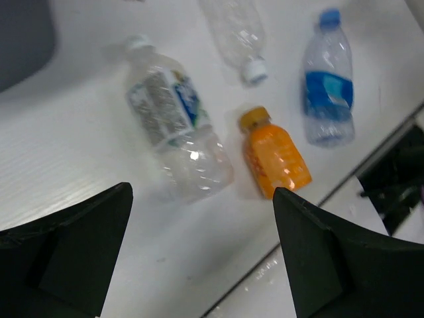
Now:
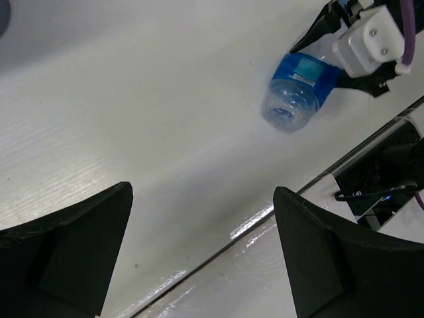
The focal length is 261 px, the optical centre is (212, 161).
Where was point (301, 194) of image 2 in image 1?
[330, 194]
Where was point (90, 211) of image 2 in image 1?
on the gripper
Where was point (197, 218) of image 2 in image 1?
[240, 225]
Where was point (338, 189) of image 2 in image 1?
[362, 190]
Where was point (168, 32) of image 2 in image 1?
[197, 47]
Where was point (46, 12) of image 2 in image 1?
[84, 34]
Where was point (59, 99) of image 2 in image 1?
[102, 117]
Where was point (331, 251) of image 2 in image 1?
on the gripper
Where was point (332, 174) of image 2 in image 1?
[356, 176]
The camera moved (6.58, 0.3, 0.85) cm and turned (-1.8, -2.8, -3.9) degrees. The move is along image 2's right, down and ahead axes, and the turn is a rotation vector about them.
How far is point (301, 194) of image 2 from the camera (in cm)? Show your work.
Same point in image 1: (330, 194)
Lens distortion: small
Without the rotation = (330, 194) rotated by (1.8, 2.8, 3.9) degrees = (343, 195)
Shift in x = 343 - 301 = 42 px
Pixels from centre = 343 - 212 = 131 px
Depth = (focal length * move right - pixels from centre * move ahead) / shift = (261 * 6.58 - 131 * 0.85) / 42 = (1717.38 - 111.35) / 42 = 1606.03 / 42 = 38.2 cm
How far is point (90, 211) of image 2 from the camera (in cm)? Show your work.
Same point in image 1: it moves with the camera, so can't triangulate
Estimated depth ≈ 9.9 cm
